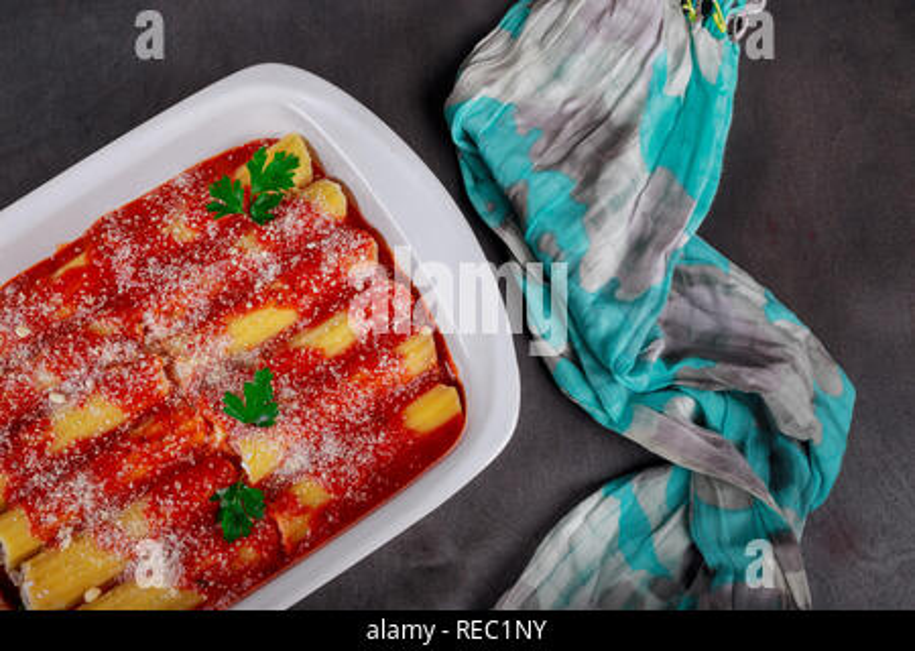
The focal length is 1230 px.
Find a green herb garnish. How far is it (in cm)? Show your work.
Location: (259, 188)
Opposite edges: (214, 216), (297, 159)
Size in the image = sqrt((297 - 214)**2 + (216 - 159)**2) = 101 px
Real size ~ 5.3 cm
Distance from the camera = focal length * real size / size in the image = 1230 * 5.3 / 101 = 64.5 cm
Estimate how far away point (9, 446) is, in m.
0.627
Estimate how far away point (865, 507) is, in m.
0.697
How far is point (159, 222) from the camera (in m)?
0.651
